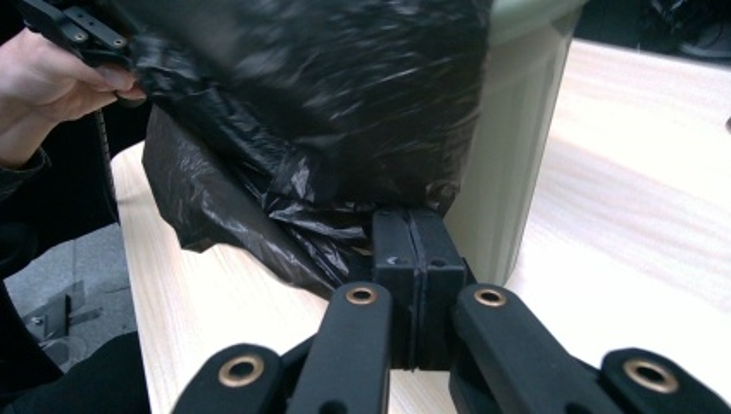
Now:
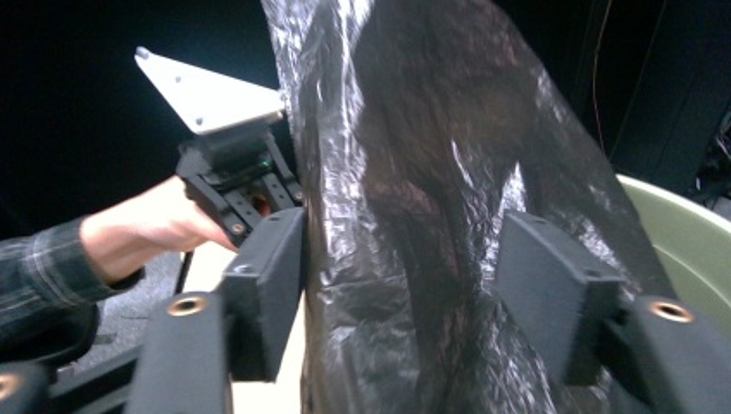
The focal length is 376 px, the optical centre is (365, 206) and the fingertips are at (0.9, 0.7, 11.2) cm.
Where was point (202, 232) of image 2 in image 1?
[62, 68]
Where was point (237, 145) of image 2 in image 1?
out of view
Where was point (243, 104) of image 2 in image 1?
out of view
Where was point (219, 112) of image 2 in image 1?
out of view
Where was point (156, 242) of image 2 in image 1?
[27, 100]
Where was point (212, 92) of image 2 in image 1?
out of view
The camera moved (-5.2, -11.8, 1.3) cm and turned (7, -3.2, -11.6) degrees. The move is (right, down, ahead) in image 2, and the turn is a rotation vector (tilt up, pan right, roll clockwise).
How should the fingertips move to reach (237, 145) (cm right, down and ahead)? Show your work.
Match in image 1: out of view, so can't triangulate
Depth: about 25.9 cm
Right of the camera = (x - centre x) * depth / focal length = (237 - 365) * 25.9 / 376 = -8.8 cm
Down from the camera = (y - centre y) * depth / focal length = (145 - 206) * 25.9 / 376 = -4.2 cm
Offset = (right, down, depth) - fingertips = (-8.8, -4.2, 25.9) - (0.9, 0.7, 11.2) = (-9.7, -4.9, 14.7) cm
Between the fingers? no
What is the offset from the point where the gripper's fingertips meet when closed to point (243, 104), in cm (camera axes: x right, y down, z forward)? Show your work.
Match in image 1: out of view, so can't triangulate
Depth: about 24.1 cm
Right of the camera = (x - centre x) * depth / focal length = (243 - 365) * 24.1 / 376 = -7.8 cm
Down from the camera = (y - centre y) * depth / focal length = (104 - 206) * 24.1 / 376 = -6.5 cm
Offset = (right, down, depth) - fingertips = (-7.8, -6.5, 24.1) - (0.9, 0.7, 11.2) = (-8.7, -7.2, 12.9) cm
Between the fingers? no
